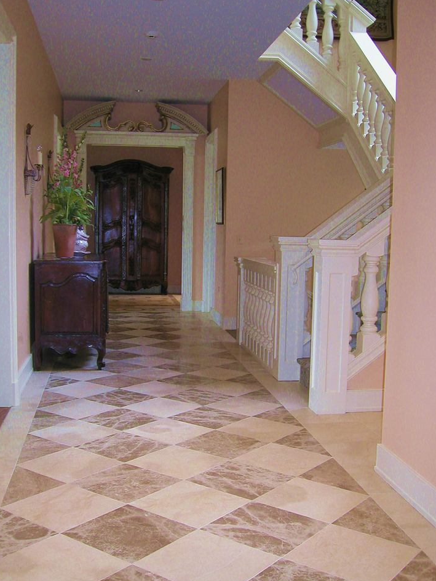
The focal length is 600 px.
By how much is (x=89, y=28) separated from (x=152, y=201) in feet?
17.0

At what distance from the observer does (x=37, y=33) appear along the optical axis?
17.0ft

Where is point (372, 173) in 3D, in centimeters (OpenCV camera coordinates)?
(152, -116, 591)

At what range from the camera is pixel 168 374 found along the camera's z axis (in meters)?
4.83

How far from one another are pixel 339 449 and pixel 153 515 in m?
1.18

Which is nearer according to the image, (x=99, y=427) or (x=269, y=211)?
(x=99, y=427)

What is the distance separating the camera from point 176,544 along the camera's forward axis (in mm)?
2165

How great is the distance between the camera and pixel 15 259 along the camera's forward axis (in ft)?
12.9

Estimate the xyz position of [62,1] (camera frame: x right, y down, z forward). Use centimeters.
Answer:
(-120, -222, 457)

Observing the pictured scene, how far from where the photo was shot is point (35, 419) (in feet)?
11.8

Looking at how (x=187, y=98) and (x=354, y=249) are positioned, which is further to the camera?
(x=187, y=98)

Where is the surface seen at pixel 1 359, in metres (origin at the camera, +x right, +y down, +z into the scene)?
(-1.40, 0.44, 3.87)

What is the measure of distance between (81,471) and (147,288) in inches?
302

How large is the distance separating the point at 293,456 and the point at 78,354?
10.2 feet

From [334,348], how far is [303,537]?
5.24 ft

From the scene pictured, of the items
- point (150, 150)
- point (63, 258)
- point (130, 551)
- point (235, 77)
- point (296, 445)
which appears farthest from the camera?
point (150, 150)

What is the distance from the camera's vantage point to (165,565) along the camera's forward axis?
2023mm

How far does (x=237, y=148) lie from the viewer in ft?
22.8

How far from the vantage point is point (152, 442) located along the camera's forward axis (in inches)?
127

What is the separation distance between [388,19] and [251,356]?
438 cm

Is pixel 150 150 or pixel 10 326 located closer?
pixel 10 326

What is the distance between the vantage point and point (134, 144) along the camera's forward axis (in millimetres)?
8213

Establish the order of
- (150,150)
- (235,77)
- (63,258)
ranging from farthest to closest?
(150,150), (235,77), (63,258)
